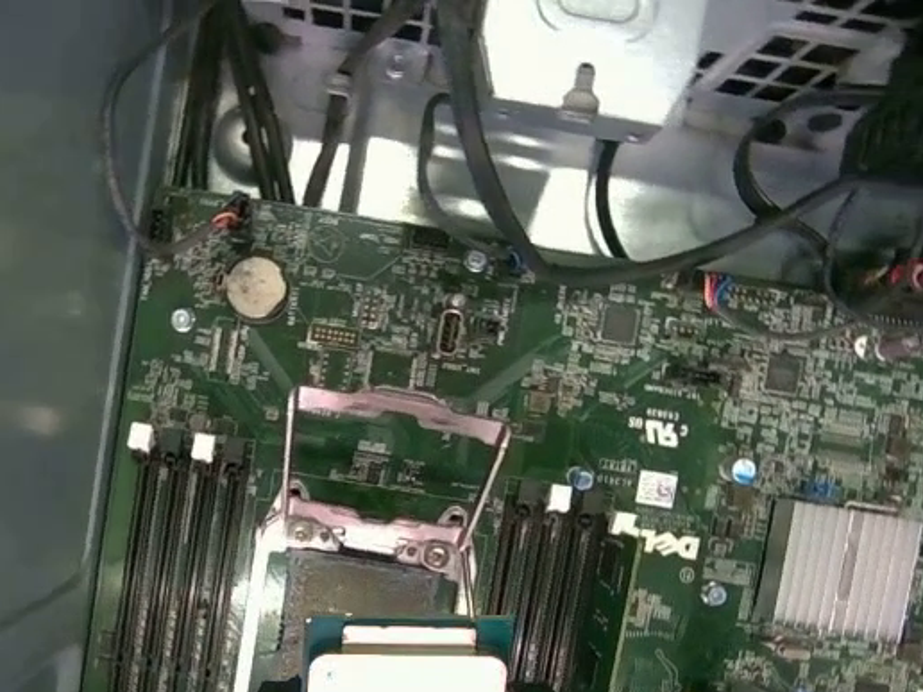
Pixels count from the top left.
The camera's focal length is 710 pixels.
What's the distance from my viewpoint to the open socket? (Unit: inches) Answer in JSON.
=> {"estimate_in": 9.5}
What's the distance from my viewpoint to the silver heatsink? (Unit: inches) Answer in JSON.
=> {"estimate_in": 9.2}
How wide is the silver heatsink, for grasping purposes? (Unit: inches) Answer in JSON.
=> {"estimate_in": 1.8}
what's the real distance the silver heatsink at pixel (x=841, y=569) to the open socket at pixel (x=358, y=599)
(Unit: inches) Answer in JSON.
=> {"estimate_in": 6.4}
